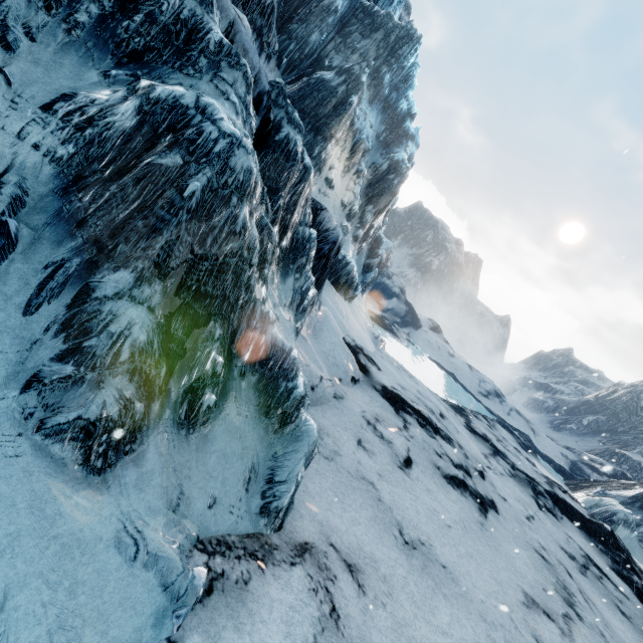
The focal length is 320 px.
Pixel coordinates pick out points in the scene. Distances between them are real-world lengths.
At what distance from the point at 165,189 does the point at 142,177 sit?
175mm

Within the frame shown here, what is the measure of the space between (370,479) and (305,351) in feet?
10.4

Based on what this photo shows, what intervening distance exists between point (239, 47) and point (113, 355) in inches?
184

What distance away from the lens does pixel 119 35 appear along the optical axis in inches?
116

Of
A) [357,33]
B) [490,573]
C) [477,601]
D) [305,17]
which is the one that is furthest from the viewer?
[357,33]

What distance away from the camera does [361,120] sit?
56.4 ft

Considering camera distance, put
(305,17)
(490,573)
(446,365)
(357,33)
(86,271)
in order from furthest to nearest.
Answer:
(446,365) > (357,33) > (305,17) > (490,573) > (86,271)

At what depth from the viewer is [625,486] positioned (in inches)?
969

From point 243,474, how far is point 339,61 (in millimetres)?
19775

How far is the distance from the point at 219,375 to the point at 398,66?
20.9 m

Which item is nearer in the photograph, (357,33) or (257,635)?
(257,635)

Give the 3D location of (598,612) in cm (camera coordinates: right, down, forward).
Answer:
(724, 761, 841)

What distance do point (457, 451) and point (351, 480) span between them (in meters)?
6.57

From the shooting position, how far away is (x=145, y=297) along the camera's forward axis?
8.27ft

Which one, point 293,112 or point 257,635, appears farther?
point 293,112

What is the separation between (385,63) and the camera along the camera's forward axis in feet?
56.2

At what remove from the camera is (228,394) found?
141 inches

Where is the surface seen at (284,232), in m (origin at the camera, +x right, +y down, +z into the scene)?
(-0.70, -1.70, 6.15)

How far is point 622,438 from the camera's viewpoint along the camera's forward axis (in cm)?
5347

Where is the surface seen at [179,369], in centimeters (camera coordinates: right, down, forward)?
(-130, 44, 294)

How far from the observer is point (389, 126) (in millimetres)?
19062

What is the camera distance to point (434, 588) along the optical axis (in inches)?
192

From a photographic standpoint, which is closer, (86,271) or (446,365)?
(86,271)
